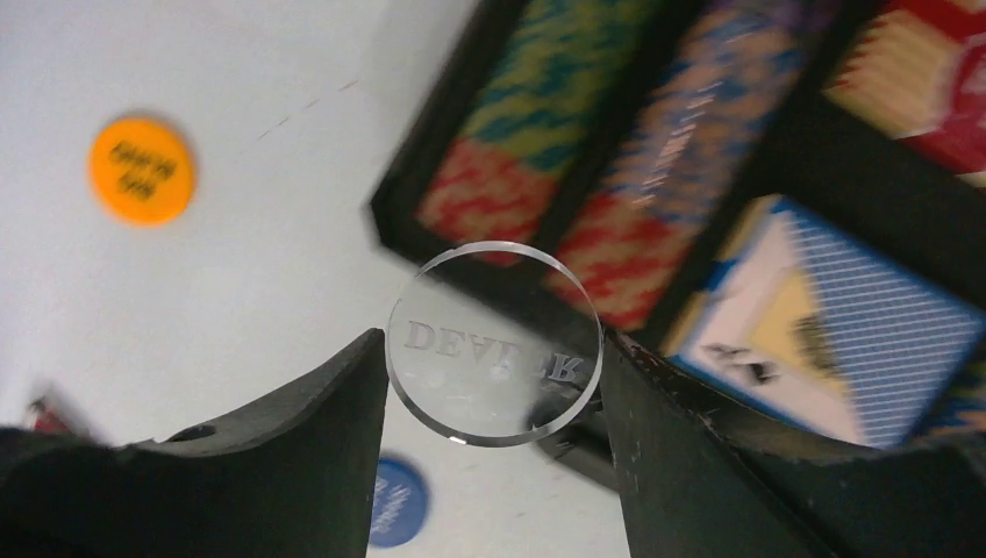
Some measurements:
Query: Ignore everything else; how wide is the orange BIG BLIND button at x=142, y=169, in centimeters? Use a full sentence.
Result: The orange BIG BLIND button at x=142, y=169 is approximately 4.9 cm in width.
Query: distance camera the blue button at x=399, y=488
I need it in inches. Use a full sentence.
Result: Along the camera's viewing axis, the blue button at x=399, y=488 is 10.0 in out.
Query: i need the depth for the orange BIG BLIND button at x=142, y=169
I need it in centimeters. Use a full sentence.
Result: From the lens, the orange BIG BLIND button at x=142, y=169 is about 23.0 cm away.
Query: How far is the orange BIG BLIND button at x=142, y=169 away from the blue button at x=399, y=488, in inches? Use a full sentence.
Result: The distance separating the orange BIG BLIND button at x=142, y=169 and the blue button at x=399, y=488 is roughly 7.8 in.
